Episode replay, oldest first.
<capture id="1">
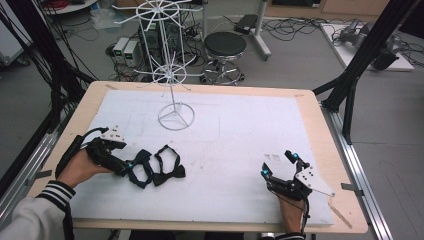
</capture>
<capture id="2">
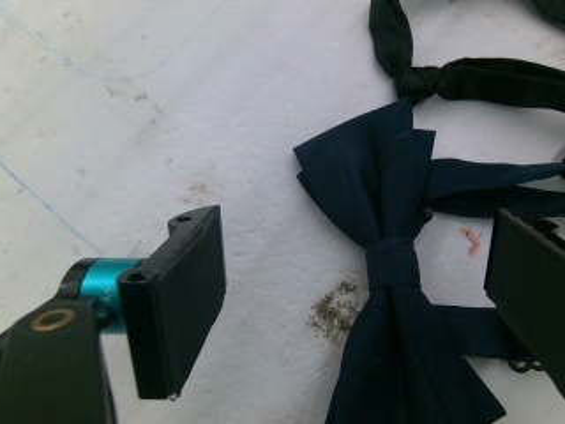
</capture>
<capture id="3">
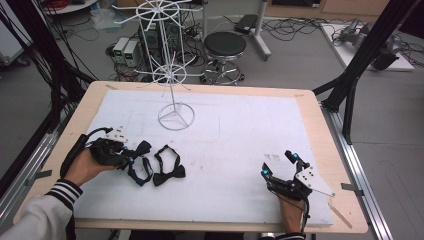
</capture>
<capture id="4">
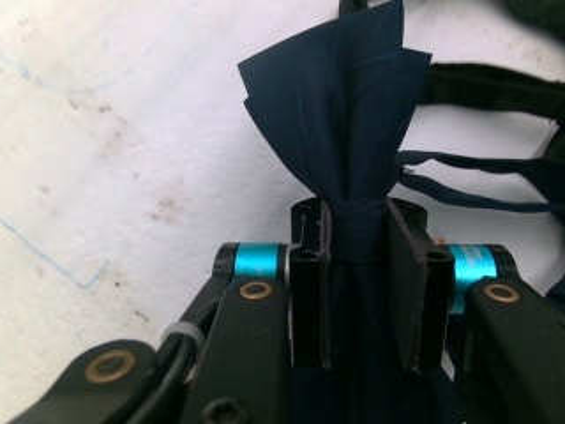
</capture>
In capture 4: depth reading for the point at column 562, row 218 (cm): 13.0
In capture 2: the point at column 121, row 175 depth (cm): 16.7
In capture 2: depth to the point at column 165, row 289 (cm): 7.2
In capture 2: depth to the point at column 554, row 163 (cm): 12.7
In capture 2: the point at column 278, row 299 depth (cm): 14.2
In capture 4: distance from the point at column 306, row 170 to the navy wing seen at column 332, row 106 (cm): 1.6
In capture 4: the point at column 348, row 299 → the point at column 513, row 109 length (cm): 10.5
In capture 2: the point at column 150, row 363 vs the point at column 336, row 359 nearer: point at column 150, row 363
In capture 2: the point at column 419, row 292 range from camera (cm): 11.7
